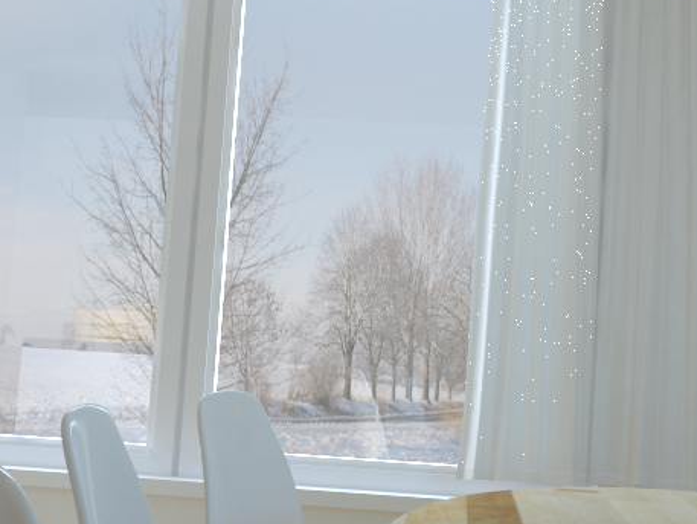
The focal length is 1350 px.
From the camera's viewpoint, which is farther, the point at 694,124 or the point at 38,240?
the point at 38,240

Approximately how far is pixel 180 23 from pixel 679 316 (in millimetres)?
1923

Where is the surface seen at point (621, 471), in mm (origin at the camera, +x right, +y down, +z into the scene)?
(844, 644, 4196)

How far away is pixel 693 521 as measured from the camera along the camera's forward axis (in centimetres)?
251

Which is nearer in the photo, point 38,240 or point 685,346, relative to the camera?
point 685,346

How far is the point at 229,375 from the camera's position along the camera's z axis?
14.8ft

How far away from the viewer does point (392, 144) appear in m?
4.52

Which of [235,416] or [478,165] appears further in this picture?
[478,165]

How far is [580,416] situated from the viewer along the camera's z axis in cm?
420

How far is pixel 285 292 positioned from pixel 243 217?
0.29 meters

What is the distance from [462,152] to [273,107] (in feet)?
2.16

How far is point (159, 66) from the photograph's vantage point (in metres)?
4.60

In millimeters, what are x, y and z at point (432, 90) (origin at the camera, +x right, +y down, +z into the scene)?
(283, -576, 4517)

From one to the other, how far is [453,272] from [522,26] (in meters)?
0.84

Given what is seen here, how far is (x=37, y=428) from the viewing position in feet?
14.9

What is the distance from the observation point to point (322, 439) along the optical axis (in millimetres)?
4474

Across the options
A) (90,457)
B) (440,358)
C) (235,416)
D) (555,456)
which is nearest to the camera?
(90,457)

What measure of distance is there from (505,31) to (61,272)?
5.54 ft

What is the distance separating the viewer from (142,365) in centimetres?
454

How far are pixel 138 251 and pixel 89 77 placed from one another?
625 millimetres

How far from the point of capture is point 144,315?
14.9 ft

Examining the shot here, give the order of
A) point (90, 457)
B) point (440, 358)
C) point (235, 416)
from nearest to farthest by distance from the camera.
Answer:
point (90, 457) < point (235, 416) < point (440, 358)

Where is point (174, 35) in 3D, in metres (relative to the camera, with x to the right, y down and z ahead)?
(-0.60, -0.77, 4.60)
